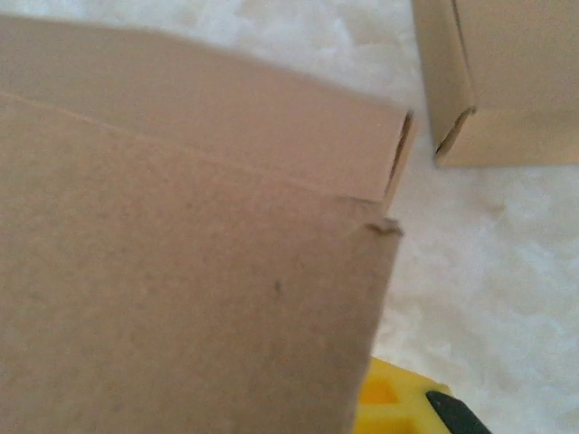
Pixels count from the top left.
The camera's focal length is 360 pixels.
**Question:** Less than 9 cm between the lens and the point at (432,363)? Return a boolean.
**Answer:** False

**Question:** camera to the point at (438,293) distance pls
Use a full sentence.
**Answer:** In this image, the depth of the point at (438,293) is roughly 19.7 cm.

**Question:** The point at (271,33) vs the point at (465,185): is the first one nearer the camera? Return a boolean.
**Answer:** False

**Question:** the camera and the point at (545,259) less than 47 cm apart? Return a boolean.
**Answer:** True

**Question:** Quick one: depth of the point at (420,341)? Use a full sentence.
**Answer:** The point at (420,341) sits 19.1 cm from the camera.

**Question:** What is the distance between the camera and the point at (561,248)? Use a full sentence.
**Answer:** Relative to the camera, the point at (561,248) sits at a depth of 20.0 cm.

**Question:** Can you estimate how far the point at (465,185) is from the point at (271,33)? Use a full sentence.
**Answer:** The distance from the point at (271,33) to the point at (465,185) is 16.8 cm.

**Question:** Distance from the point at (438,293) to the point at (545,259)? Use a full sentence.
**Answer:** Taking depth into account, the point at (545,259) and the point at (438,293) are 6.4 cm apart.

